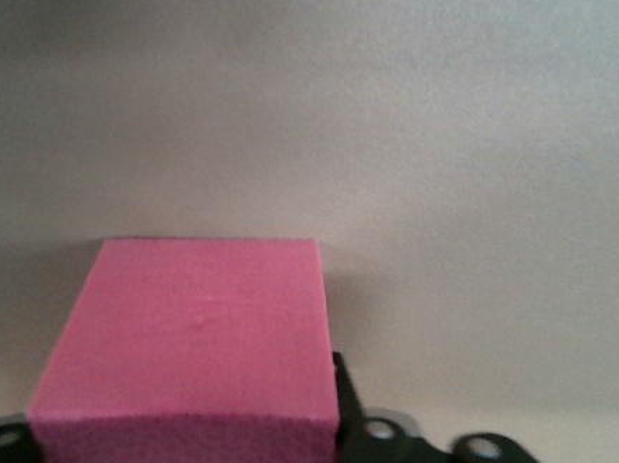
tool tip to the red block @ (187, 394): 0.058 m
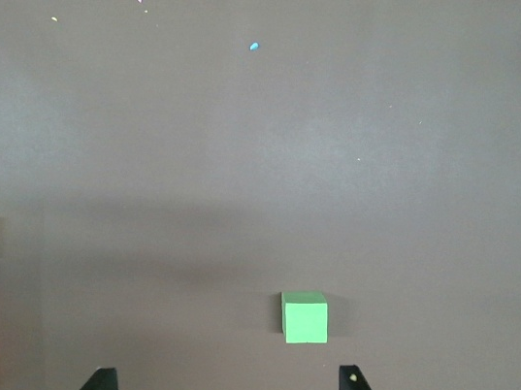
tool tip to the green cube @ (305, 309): 0.377 m
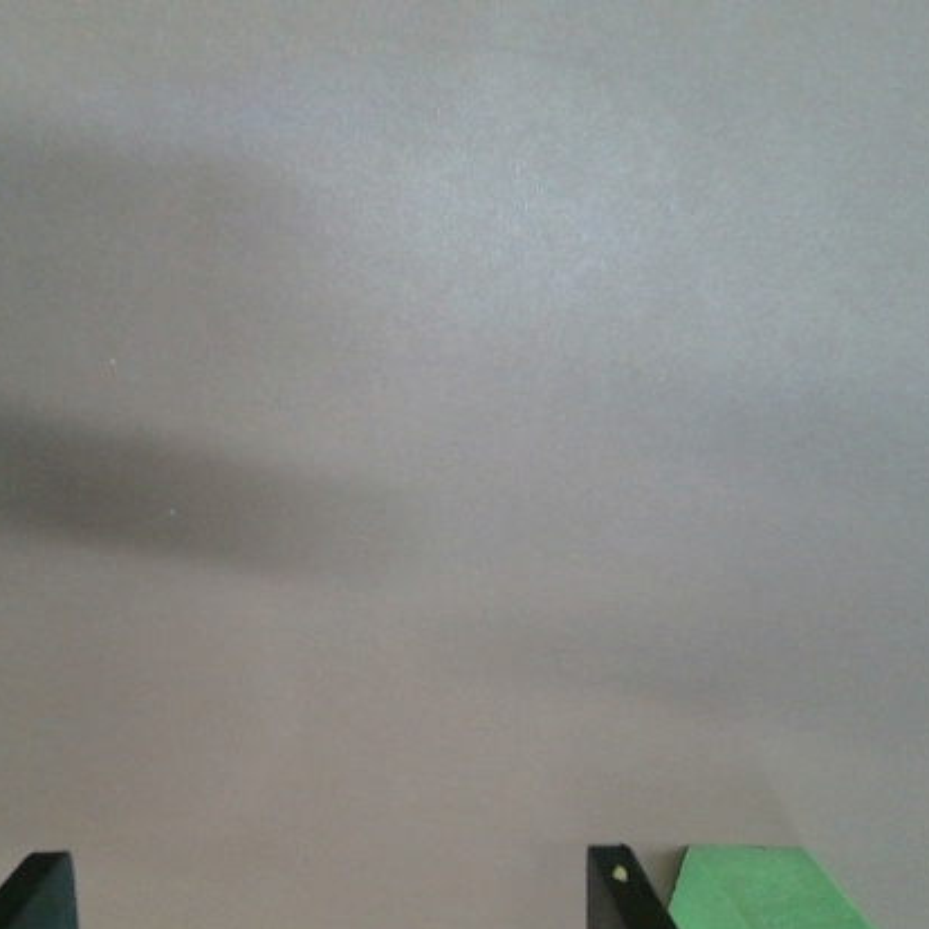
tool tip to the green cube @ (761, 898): 0.281 m
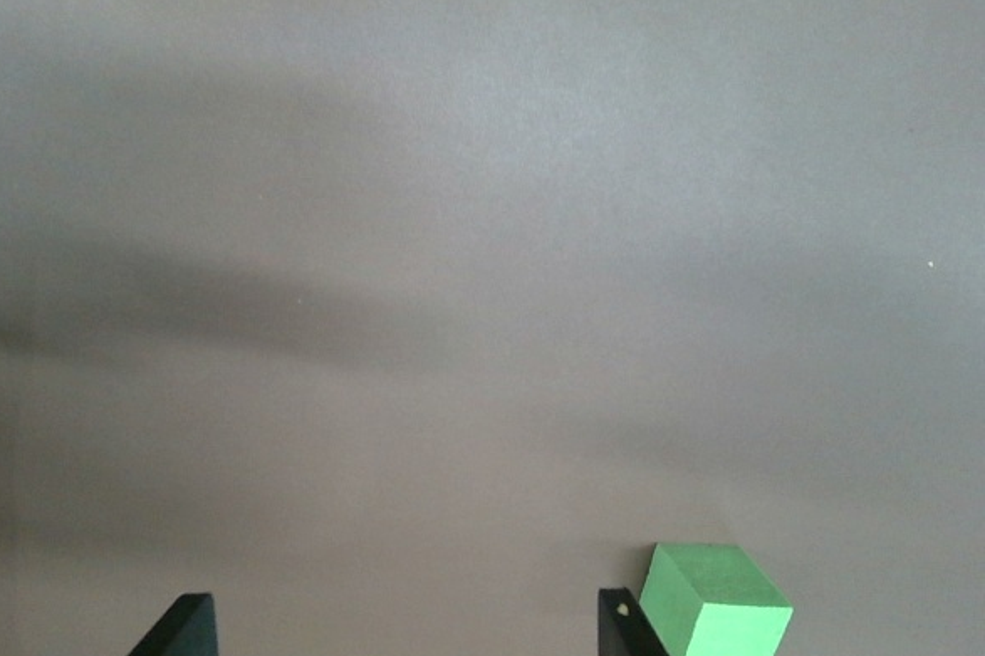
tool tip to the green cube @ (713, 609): 0.276 m
